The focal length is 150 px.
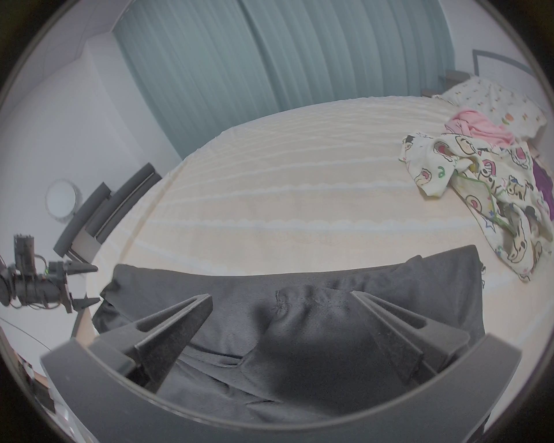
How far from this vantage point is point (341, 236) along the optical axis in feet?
0.513

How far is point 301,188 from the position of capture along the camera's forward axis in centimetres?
23.6

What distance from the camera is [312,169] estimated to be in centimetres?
26.5

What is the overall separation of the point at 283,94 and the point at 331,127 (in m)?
1.057

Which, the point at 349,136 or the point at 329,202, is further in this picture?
the point at 349,136

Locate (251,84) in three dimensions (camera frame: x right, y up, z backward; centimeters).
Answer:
(-22.6, 123.7, -104.3)

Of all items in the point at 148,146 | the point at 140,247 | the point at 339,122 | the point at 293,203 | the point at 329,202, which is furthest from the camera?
the point at 148,146

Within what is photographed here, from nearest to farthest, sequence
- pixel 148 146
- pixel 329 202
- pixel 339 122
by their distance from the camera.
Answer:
pixel 329 202, pixel 339 122, pixel 148 146

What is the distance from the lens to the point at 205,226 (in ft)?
0.827

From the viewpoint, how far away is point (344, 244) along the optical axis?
149mm

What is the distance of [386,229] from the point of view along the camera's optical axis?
5.58 inches

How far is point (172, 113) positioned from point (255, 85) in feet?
3.920

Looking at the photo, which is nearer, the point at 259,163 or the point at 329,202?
the point at 329,202

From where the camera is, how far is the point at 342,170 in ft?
0.772

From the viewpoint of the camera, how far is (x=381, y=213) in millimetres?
156

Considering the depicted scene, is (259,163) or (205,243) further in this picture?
(259,163)

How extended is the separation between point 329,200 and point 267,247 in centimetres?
10.4

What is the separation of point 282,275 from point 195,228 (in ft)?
0.642

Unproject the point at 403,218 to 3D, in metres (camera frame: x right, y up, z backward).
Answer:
(0.147, 0.004, -0.141)

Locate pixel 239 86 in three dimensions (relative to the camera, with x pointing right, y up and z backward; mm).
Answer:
(-345, 1258, -1084)

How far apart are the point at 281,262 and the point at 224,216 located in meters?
0.145

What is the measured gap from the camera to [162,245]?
26.5cm

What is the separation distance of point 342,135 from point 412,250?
0.338 metres
